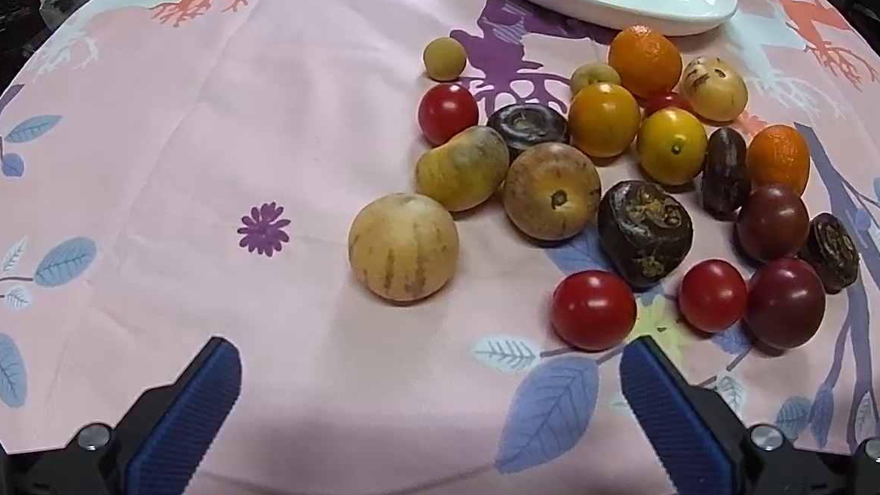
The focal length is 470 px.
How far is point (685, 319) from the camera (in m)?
0.172
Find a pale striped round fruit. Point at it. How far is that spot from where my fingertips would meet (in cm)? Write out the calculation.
Where the fingertips would meet: at (428, 327), depth ≈ 13.1 cm
Pale striped round fruit: at (404, 247), depth ≈ 16.1 cm
Forward = object depth − fingertip depth = 16.1 − 13.1 = 3.0 cm
Right of the fingertips ≈ -0.9 cm
Down from the fingertips ≈ -2.0 cm
Total distance = √(forward² + right² + down²) = √(3.0² + (-0.9)² + (-2.0)²) = 3.7 cm
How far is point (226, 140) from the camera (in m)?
0.234
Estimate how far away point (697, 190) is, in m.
0.217
